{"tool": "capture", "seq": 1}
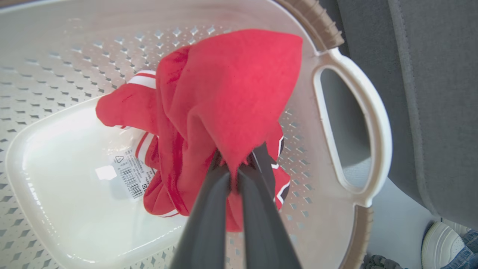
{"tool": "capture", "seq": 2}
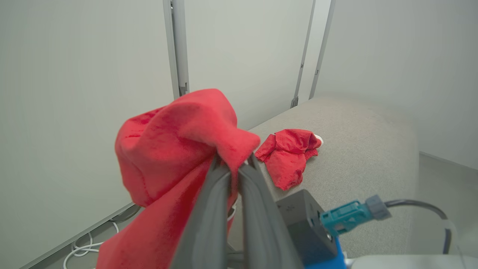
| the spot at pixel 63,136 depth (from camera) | 47.7cm |
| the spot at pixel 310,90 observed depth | 146.6cm |
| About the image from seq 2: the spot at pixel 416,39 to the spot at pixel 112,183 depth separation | 28.7cm |
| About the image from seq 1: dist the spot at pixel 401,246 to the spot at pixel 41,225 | 66.6cm |
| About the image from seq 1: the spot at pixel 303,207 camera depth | 16.9cm |
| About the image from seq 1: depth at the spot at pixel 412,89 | 19.2cm |
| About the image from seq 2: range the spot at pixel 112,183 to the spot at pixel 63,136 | 22.9cm |
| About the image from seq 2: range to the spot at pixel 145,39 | 55.6cm |
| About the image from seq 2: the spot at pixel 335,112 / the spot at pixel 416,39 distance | 65.0cm |
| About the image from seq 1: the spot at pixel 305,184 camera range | 16.7cm |
